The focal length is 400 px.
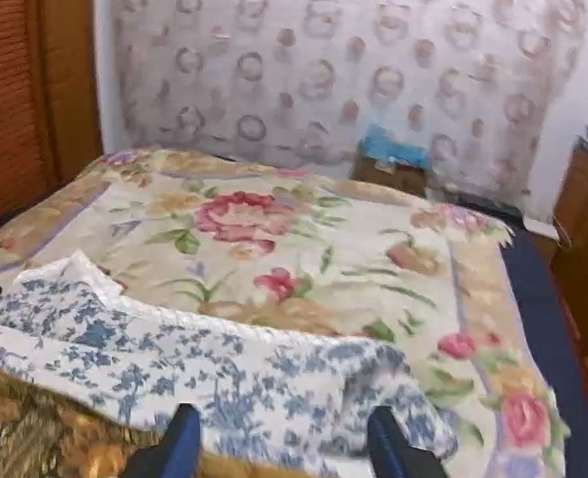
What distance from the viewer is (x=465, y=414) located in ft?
1.775

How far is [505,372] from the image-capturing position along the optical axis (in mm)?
630

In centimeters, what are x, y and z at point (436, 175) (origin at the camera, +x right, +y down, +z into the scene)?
(66.3, -31.2, 178.0)

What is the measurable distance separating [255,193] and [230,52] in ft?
3.250

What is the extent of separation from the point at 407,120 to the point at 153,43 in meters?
1.302

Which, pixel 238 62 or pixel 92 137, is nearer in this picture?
pixel 238 62

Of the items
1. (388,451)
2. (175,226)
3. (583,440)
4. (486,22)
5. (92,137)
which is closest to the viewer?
(388,451)

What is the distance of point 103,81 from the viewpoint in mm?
1940

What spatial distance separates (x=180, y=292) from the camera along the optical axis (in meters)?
0.756

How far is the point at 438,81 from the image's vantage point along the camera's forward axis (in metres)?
1.627

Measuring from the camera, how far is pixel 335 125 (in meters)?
1.847

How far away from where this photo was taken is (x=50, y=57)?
3.319 ft

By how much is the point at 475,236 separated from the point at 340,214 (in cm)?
39.6

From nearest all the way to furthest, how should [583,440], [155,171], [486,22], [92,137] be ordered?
1. [583,440]
2. [155,171]
3. [486,22]
4. [92,137]

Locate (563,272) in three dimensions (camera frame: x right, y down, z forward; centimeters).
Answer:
(125.4, 9.9, 155.6)

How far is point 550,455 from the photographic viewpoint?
476 mm

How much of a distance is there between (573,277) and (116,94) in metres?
2.451

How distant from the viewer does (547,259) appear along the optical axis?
167.2 cm

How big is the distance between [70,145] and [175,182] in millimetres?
1085

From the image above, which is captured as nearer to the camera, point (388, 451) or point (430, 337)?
point (388, 451)

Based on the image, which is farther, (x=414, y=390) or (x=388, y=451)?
(x=414, y=390)

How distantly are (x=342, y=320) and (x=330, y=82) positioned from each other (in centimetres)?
135.7

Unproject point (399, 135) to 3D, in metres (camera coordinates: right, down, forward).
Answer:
(0.490, -0.498, 1.787)
